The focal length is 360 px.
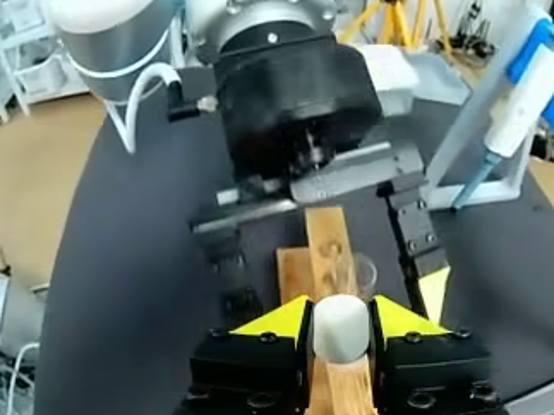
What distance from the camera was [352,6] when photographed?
6.366 ft

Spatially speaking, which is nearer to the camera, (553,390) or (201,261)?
(553,390)

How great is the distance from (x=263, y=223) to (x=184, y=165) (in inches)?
6.26

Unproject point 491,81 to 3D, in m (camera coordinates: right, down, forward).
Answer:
(0.201, -0.118, 0.285)

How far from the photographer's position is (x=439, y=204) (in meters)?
0.42

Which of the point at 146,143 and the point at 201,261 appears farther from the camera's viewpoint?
the point at 146,143

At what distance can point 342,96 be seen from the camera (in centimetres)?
12.3

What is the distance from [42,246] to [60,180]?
384mm

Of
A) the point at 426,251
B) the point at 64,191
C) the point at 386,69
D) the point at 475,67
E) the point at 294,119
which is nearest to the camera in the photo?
the point at 294,119

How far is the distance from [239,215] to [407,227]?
9.3 cm

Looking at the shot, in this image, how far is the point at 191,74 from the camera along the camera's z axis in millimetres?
666

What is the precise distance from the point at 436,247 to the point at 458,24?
2674 mm

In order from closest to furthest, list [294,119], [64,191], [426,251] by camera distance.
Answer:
1. [294,119]
2. [426,251]
3. [64,191]

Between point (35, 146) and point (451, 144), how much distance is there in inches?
87.14

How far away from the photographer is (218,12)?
17.6 centimetres

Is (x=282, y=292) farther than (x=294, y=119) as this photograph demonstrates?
Yes

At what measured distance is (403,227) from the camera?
0.635 feet

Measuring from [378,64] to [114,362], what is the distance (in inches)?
22.14

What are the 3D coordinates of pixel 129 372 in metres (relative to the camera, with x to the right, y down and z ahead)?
(-0.162, 0.175, 0.333)

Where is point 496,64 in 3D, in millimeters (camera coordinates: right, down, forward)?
(201, -132, 273)

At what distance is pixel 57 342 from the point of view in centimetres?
35.3

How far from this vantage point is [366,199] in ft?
1.48

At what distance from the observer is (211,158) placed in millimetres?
518
